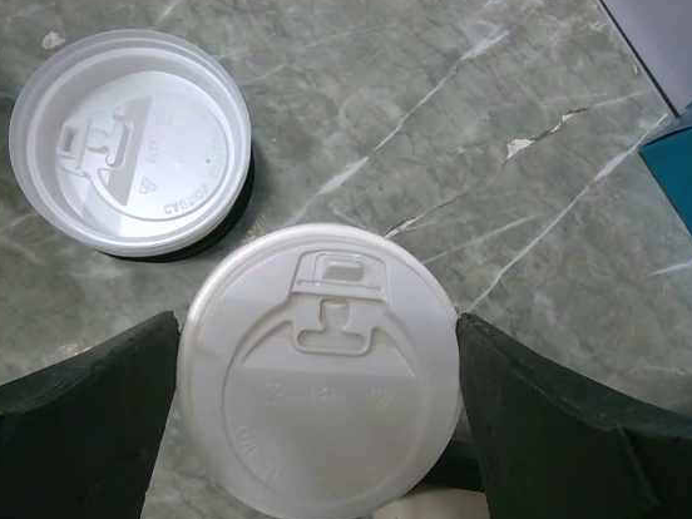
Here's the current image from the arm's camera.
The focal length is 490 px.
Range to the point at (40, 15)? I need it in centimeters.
~24.8 centimetres

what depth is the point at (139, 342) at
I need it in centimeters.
~11.6 centimetres

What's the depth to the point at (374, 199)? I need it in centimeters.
~26.5 centimetres

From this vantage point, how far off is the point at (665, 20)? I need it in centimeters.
~27.9 centimetres

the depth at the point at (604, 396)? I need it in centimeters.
~8.5 centimetres

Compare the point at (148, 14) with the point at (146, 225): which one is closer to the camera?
The point at (146, 225)

